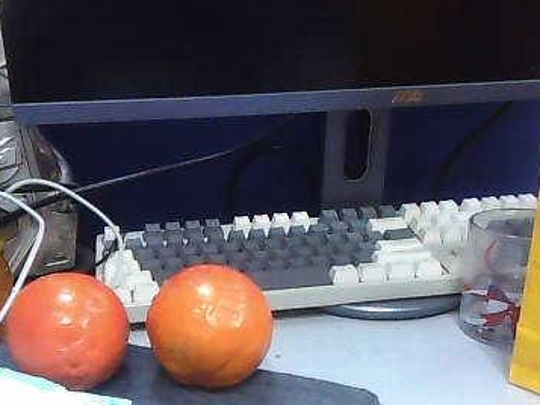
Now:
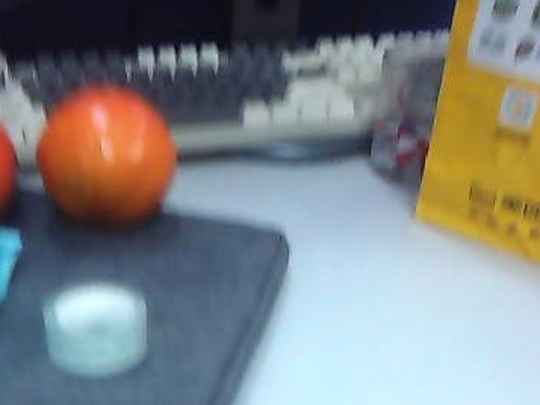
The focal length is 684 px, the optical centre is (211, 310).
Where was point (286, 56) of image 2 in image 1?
[373, 219]
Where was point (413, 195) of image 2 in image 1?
[505, 354]
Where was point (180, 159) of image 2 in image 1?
[274, 316]
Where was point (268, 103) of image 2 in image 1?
[357, 263]
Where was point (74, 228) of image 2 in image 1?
[177, 388]
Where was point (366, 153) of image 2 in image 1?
[454, 310]
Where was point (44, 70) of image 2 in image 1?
[151, 237]
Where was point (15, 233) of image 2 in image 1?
[126, 396]
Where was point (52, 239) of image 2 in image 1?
[156, 398]
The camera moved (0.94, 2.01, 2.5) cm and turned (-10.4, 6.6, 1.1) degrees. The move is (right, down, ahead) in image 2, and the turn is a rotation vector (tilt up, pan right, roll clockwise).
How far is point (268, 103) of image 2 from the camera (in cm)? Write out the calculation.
In image 1: (357, 263)
Lens distortion: small
Corrected for the turn = (357, 263) rotated by (10.4, -6.6, -1.1) degrees = (277, 135)
Disparity in y = 135 - 103 = 32 px
Pixels from centre = 135 - 310 = -175 px
Depth = (focal length * move down - pixels from centre * move ahead) / disparity = (684 * 2.01 - (-175) * 2.5) / 32 = (1374.84 - (-437.5)) / 32 = 1812.34 / 32 = 56.6 cm
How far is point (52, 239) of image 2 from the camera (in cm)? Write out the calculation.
In image 1: (156, 398)
Lens distortion: small
Corrected for the turn = (156, 398) rotated by (10.4, -6.6, -1.1) degrees = (77, 275)
Disparity in y = 275 - 239 = 36 px
Pixels from centre = 275 - 310 = -35 px
Depth = (focal length * move down - pixels from centre * move ahead) / disparity = (684 * 2.01 - (-35) * 2.5) / 36 = (1374.84 - (-87.5)) / 36 = 1462.34 / 36 = 40.6 cm
